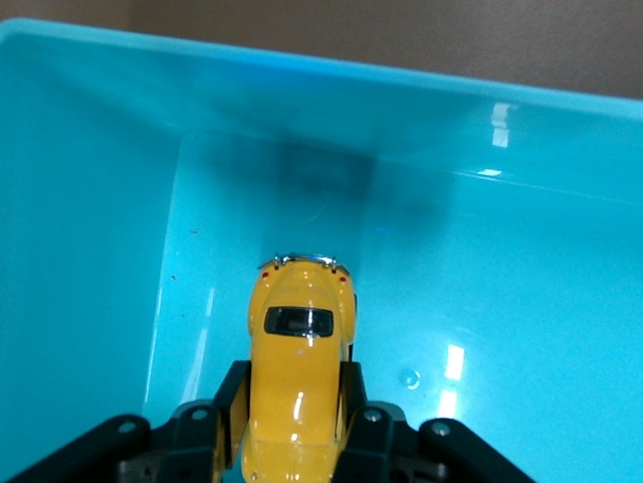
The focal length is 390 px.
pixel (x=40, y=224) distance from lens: 14.8 centimetres
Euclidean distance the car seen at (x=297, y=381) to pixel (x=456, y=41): 17.5 centimetres
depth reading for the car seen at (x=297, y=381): 14.8 centimetres
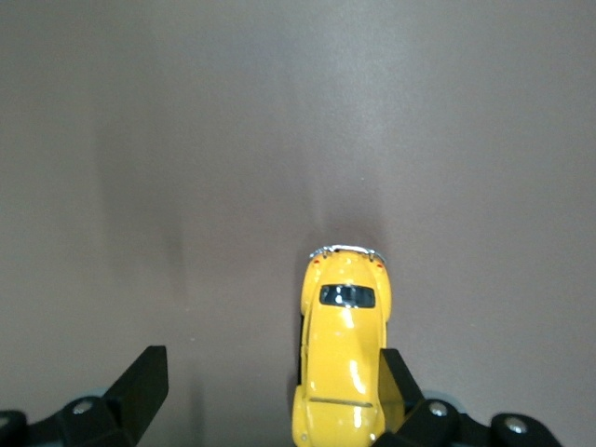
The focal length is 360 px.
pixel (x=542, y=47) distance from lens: 19.7 centimetres
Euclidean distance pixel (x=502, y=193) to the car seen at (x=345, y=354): 12.2 centimetres
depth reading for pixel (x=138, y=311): 21.0 centimetres
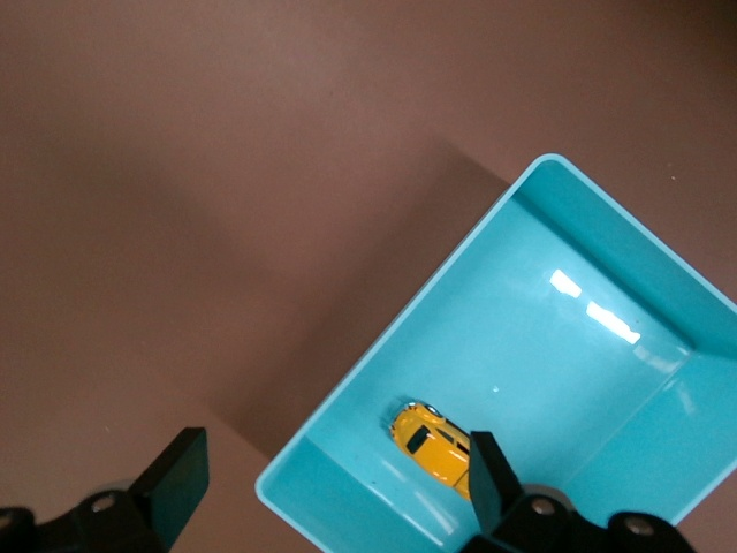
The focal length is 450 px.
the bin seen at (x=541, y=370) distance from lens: 40.1 centimetres
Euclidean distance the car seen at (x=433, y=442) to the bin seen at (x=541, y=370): 11.8 centimetres
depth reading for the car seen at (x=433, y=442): 37.5 centimetres
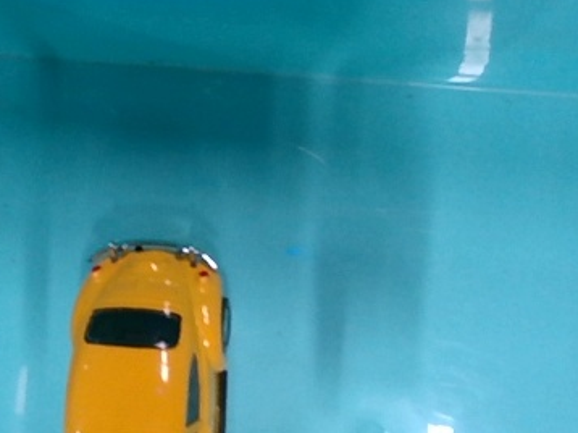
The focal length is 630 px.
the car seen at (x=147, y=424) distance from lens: 15.6 centimetres
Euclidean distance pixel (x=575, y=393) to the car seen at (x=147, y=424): 12.8 centimetres
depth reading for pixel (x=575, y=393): 19.4 centimetres
